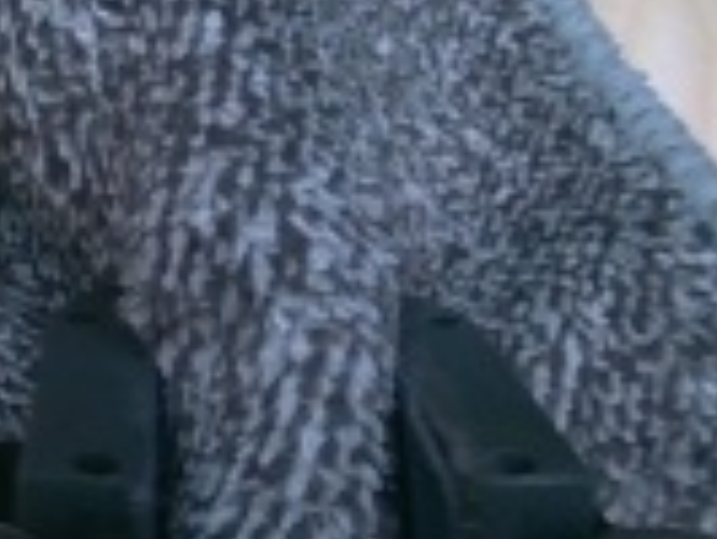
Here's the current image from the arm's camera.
<question>Where along the depth axis is the cloth @ 218,88, counting from the camera? Round it.</question>
<answer>10 cm</answer>
<question>State how much farther from the camera the spot at pixel 374,169 is than the spot at pixel 304,509. Round it.</question>
<answer>2 cm</answer>
<question>Estimate depth: the spot at pixel 439,56. Round it.</question>
<answer>12 cm</answer>
<question>Depth of the spot at pixel 229,24 from the viewer? Round it.</question>
<answer>10 cm</answer>
<question>Tell me the distance from the viewpoint to the spot at pixel 444,455. Round it.</question>
<answer>8 cm</answer>
<question>what is distance of the spot at pixel 67,142 to the camera
Round it.</question>
<answer>10 cm</answer>
